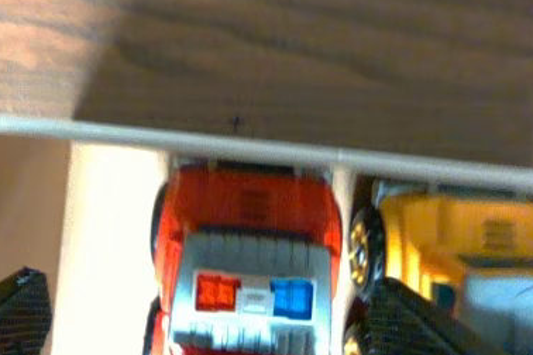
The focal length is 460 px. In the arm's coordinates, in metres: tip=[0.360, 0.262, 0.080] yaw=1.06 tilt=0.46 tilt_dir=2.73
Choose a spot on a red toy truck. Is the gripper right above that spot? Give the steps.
Red toy truck: at (246, 231)
Spot straight below the gripper: (207, 293)
Gap right in the image: about 0.009 m
Gap up in the image: about 0.012 m
Image right, in the arm's axes = (cos(yaw), sin(yaw)) = (cos(1.06), sin(1.06)) = (0.489, 0.872)
Image up, in the arm's axes = (-sin(yaw), cos(yaw)) = (-0.872, 0.489)
Move = gap right * image right + gap up * image up = 0.009 * (0.489, 0.872) + 0.012 * (-0.872, 0.489) = (-0.006, 0.014) m
Target = tip + move = (0.360, 0.262) + (-0.006, 0.014) = (0.354, 0.276) m
Length of the move = sqrt((-0.006)^2 + 0.014^2) = 0.015 m
Lined up (within 0.02 m)? 0.015 < 0.02, so yes
